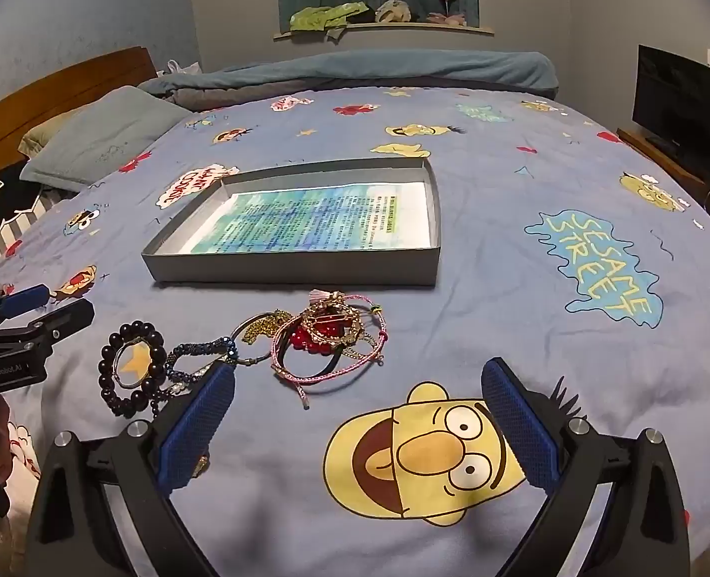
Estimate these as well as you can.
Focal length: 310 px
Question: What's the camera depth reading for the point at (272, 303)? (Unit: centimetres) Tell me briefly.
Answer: Depth: 24.4 cm.

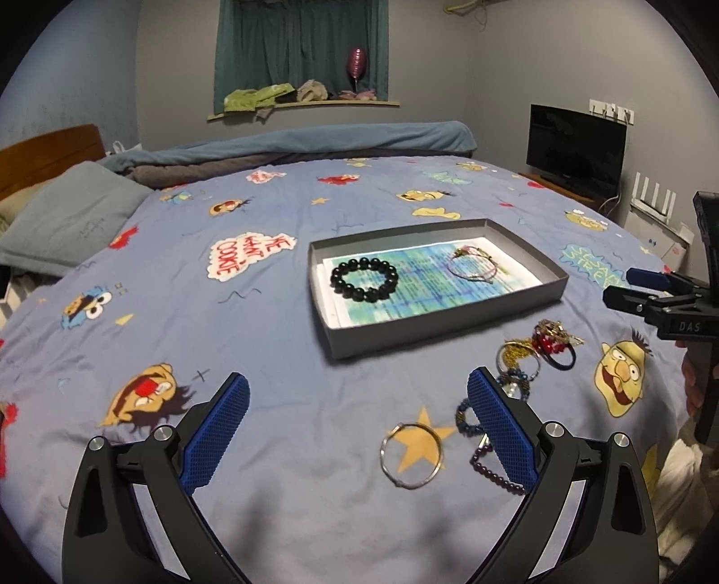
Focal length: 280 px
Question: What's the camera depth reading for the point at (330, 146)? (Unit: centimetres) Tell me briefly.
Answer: Depth: 108.0 cm.

